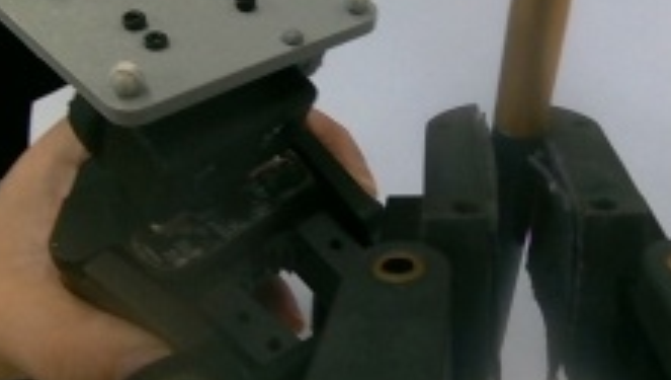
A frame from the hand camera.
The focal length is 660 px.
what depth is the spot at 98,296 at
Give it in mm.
Approximately 168mm
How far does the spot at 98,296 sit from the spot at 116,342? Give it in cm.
Approximately 1.2cm
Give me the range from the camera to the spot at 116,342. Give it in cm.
Approximately 16.3cm
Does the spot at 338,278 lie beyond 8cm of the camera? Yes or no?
Yes
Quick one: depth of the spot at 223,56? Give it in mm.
Approximately 133mm
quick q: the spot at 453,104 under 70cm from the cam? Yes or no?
Yes
